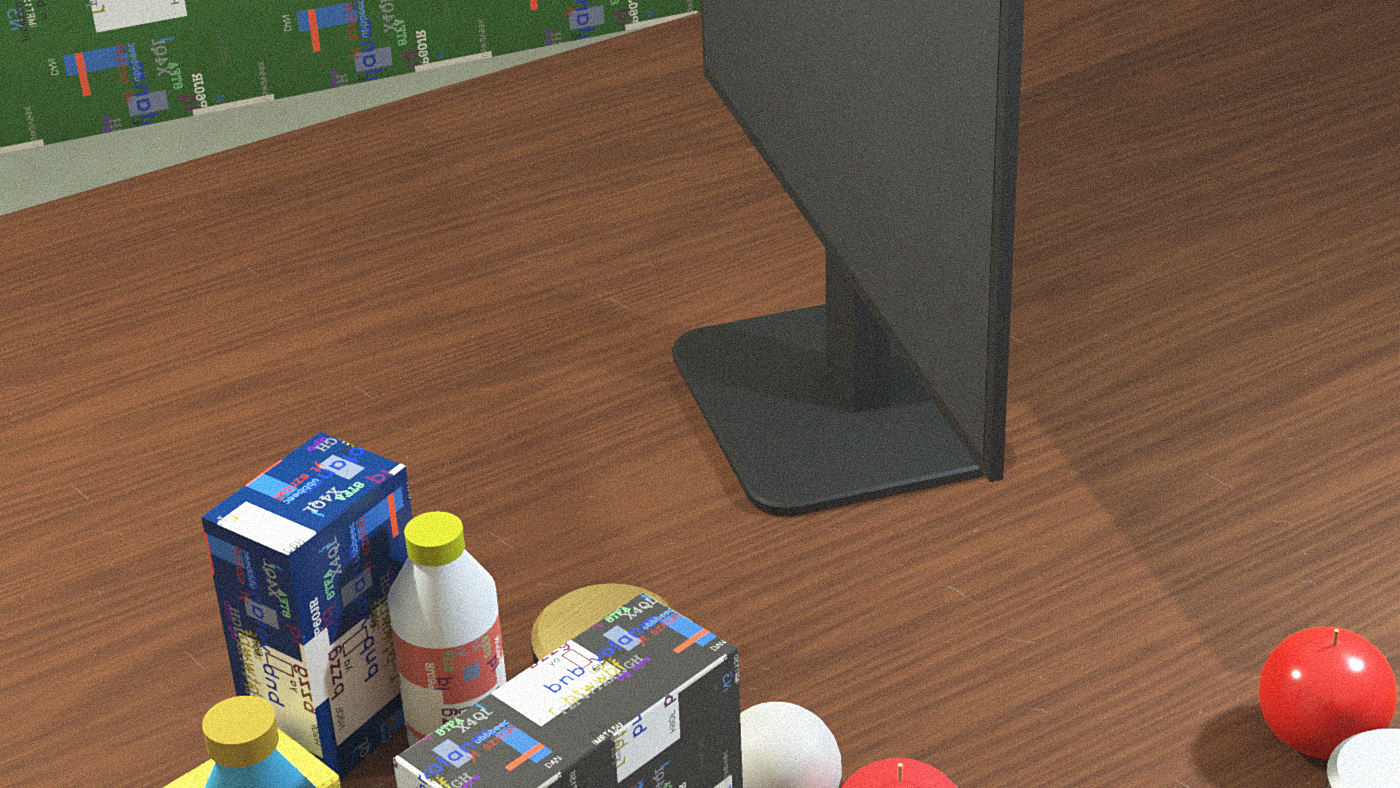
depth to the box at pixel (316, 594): 1.2 m
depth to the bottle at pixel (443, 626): 1.2 m
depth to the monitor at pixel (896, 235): 1.3 m
